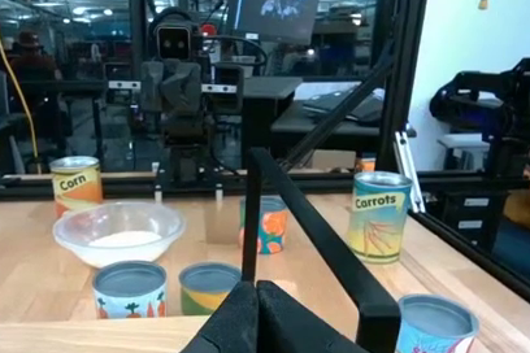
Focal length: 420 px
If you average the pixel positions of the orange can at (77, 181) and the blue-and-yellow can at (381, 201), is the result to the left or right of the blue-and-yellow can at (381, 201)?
left

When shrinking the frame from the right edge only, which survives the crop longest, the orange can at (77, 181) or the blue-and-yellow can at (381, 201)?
the orange can

